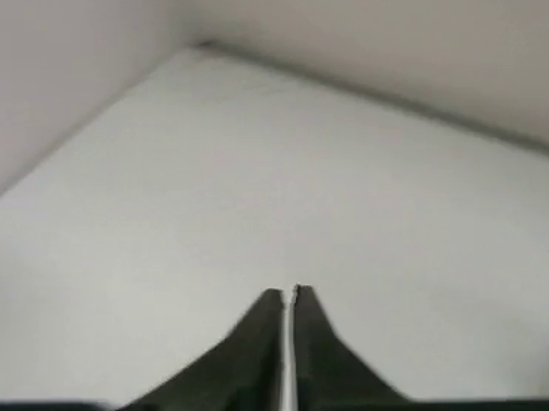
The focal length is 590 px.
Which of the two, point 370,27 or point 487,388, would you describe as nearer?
point 487,388

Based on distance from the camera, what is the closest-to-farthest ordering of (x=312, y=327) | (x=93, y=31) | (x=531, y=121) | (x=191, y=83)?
(x=312, y=327), (x=531, y=121), (x=93, y=31), (x=191, y=83)

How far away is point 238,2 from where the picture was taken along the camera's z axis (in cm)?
81.8

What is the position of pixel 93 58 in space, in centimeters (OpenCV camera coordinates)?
(-22.1, -18.1, 74.0)

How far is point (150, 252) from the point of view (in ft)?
1.951

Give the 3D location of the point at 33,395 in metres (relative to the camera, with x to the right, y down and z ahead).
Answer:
(-0.210, 0.166, 0.514)

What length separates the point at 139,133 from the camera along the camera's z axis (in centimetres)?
72.8

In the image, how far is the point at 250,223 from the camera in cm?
58.7

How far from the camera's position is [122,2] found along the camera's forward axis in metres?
0.736

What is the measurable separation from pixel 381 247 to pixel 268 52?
0.368 metres

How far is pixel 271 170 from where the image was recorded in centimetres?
63.1

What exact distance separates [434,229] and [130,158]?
0.366 m

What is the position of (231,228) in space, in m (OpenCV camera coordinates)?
(-0.042, 0.023, 0.589)

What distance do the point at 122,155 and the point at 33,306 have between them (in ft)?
0.688

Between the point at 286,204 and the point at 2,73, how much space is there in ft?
1.174

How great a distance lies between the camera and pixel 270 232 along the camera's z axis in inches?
22.58

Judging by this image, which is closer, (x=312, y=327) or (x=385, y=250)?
(x=312, y=327)

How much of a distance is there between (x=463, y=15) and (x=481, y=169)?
152 mm

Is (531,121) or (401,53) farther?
(401,53)

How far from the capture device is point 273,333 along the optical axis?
111 millimetres

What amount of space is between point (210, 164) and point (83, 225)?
152mm

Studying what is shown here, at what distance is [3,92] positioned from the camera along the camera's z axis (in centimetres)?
68.3

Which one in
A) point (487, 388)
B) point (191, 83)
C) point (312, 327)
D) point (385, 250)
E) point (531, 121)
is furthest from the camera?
point (191, 83)
